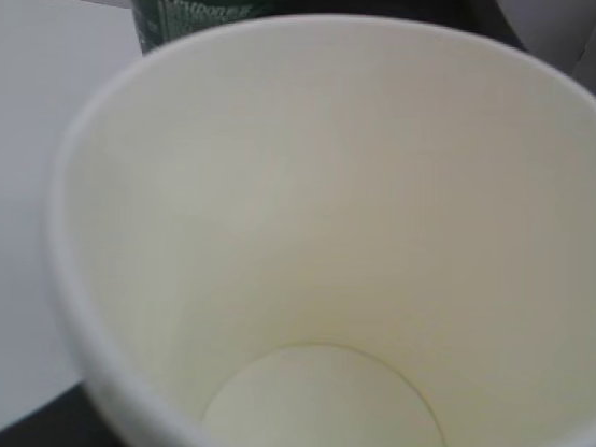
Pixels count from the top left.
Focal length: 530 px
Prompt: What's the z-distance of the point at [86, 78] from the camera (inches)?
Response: 19.3 inches

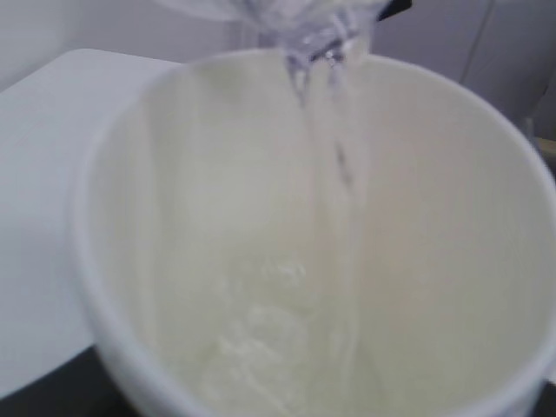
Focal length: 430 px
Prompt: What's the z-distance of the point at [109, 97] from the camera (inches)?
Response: 21.3 inches

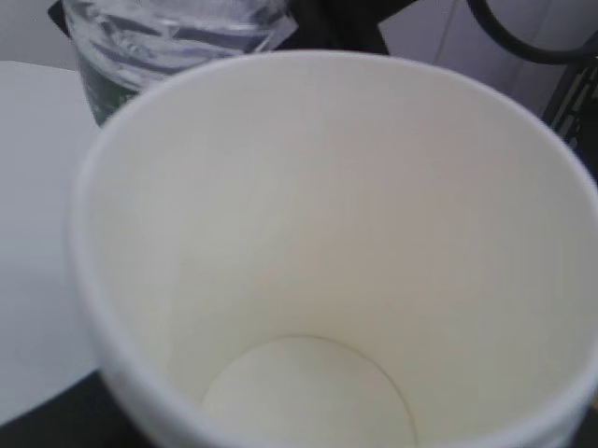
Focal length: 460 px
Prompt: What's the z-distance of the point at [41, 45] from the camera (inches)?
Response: 27.0 inches

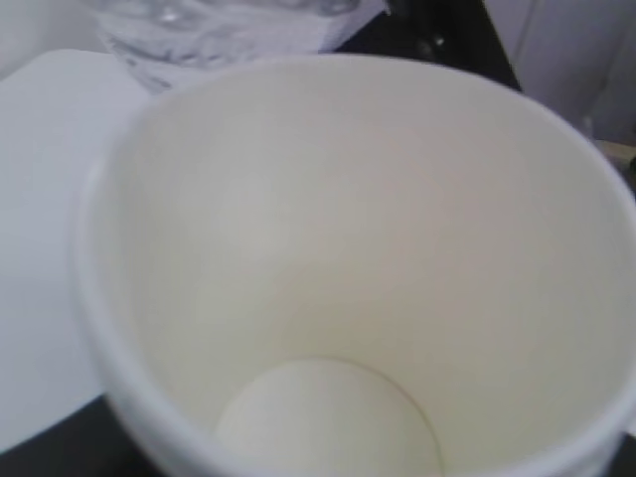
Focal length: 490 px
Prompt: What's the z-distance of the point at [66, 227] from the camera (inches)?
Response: 15.0 inches

